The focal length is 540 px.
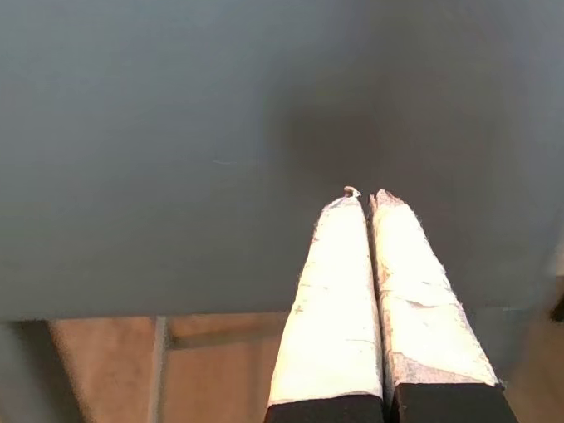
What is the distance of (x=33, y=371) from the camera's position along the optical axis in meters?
0.371

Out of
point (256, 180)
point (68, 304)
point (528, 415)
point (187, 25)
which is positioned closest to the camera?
point (187, 25)

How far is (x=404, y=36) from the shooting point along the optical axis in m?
0.218

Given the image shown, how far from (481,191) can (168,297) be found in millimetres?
182

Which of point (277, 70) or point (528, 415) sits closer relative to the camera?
point (277, 70)

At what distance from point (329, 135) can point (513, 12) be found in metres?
0.090

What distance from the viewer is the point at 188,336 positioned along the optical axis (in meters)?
0.965

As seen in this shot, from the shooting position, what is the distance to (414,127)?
0.799 ft

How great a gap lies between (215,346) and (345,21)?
2.643ft

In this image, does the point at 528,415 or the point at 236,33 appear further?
the point at 528,415

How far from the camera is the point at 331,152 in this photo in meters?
0.252

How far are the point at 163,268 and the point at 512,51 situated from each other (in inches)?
7.96

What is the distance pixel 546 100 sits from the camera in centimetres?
23.5

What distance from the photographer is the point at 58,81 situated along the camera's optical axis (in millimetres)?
230

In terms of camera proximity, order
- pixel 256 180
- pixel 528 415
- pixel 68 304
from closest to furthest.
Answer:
pixel 256 180
pixel 68 304
pixel 528 415

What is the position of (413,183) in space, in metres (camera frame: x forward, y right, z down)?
(0.262, 0.065, -0.014)

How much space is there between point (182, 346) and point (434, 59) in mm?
820

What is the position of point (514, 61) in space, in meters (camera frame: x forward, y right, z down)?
(0.225, 0.098, -0.063)

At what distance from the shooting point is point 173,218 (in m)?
0.277

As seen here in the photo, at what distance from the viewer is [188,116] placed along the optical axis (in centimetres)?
24.1

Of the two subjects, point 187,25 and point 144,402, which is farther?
point 144,402

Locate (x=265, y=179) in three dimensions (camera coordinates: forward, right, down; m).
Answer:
(0.262, -0.007, -0.015)

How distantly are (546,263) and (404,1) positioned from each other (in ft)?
0.576
